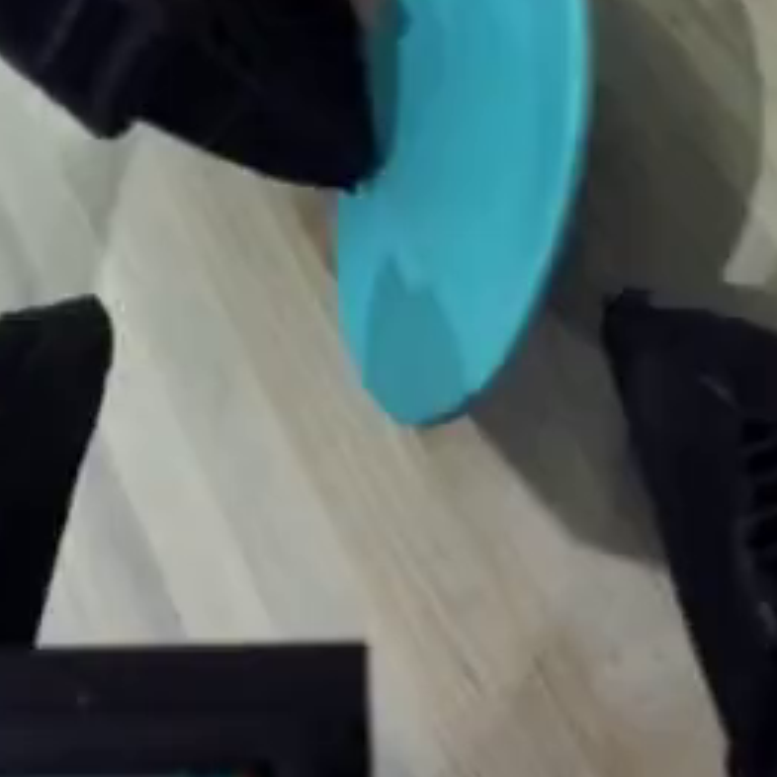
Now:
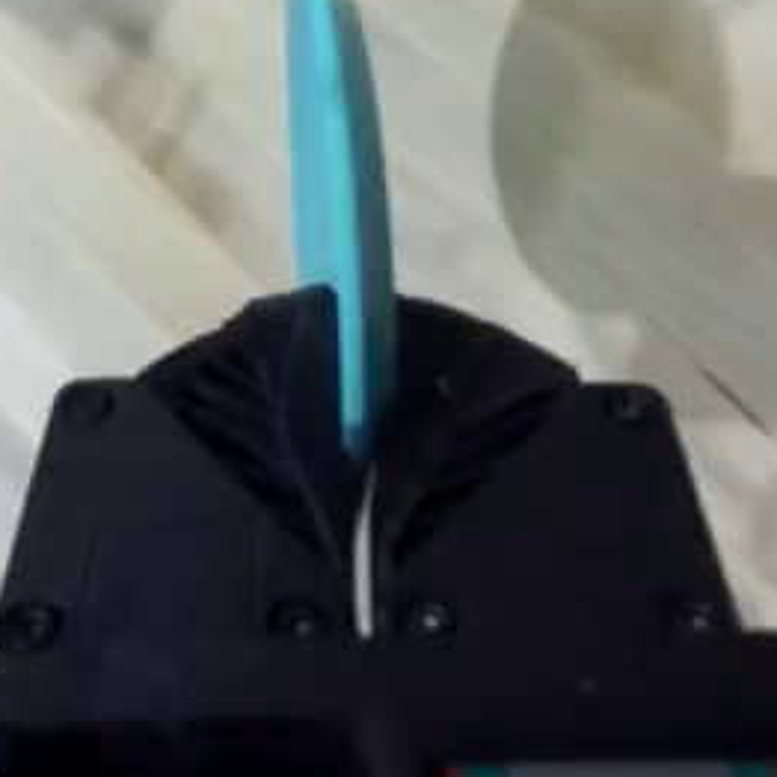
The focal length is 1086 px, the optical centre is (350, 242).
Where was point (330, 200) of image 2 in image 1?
moved
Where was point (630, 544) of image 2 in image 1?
on the gripper
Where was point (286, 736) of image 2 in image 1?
on the gripper
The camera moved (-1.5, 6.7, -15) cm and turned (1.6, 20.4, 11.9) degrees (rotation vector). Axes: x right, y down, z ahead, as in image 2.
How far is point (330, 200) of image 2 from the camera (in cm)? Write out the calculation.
In image 1: it moved, so can't triangulate
Estimated depth: about 17.0 cm
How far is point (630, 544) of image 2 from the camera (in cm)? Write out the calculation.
In image 1: it moves with the camera, so can't triangulate
Estimated depth: about 12.4 cm
